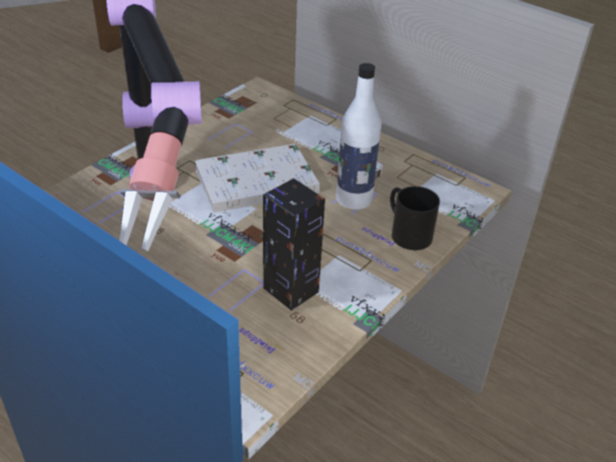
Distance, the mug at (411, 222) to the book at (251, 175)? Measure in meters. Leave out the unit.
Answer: 0.37
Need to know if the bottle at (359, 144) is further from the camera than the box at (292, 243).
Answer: yes
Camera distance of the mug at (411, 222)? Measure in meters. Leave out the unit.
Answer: 1.37
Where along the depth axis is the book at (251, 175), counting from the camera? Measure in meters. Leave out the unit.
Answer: 1.54
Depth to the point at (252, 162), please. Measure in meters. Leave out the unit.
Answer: 1.58
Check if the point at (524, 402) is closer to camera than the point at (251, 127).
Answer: no
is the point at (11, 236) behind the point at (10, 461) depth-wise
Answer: no
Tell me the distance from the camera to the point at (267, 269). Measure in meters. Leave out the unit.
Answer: 1.28
